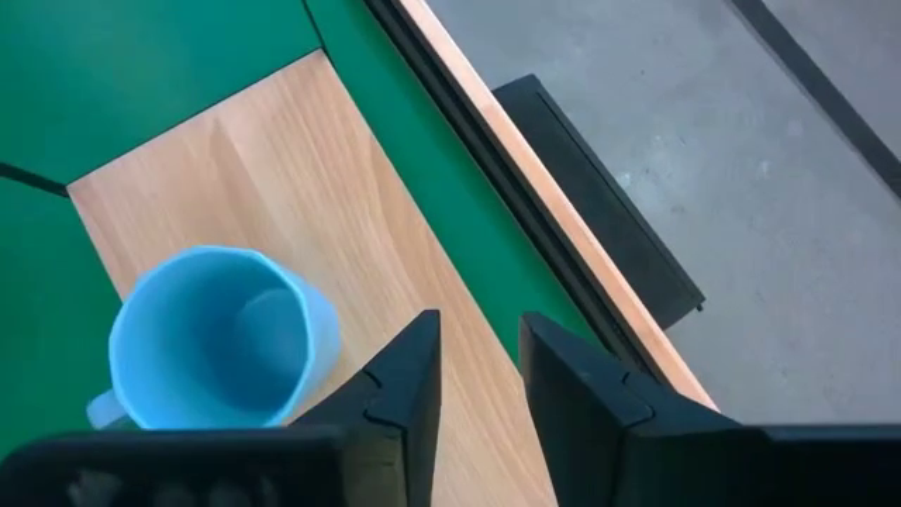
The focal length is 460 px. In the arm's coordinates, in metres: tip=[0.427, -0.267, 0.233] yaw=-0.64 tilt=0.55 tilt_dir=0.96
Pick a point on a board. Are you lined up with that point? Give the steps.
Board: at (268, 155)
Spot straight below the gripper: (472, 339)
Error right in the picture ≈ -0.137 m
Error up in the picture ≈ 0.120 m
Picture right, in the arm's axes = (cos(yaw), sin(yaw)) = (cos(-0.64), sin(-0.64)) = (0.802, -0.597)
Picture up, in the arm's axes = (-sin(yaw), cos(yaw)) = (0.597, 0.802)
Move = error right × picture right + error up × picture up = -0.137 × (0.802, -0.597) + 0.120 × (0.597, 0.802) = (-0.038, 0.178) m
Goal = tip + move = (0.427, -0.267) + (-0.038, 0.178) = (0.389, -0.089) m
Distance to move = √((-0.038)² + 0.178²) = 0.182 m
Lined up (within 0.02 m)? 0.182 ≥ 0.02, so no
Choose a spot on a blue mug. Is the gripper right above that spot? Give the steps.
Blue mug: at (211, 338)
Spot straight below the gripper: (472, 339)
Error right in the picture ≈ -0.150 m
Error up in the picture ≈ -0.002 m
Picture right, in the arm's axes = (cos(yaw), sin(yaw)) = (cos(-0.64), sin(-0.64)) = (0.802, -0.597)
Picture up, in the arm's axes = (-sin(yaw), cos(yaw)) = (0.597, 0.802)
Move = error right × picture right + error up × picture up = -0.150 × (0.802, -0.597) + (-0.002) × (0.597, 0.802) = (-0.121, 0.088) m
Goal = tip + move = (0.427, -0.267) + (-0.121, 0.088) = (0.306, -0.179) m
Distance to move = √((-0.121)² + 0.088²) = 0.150 m
Lined up (within 0.02 m)? 0.150 ≥ 0.02, so no
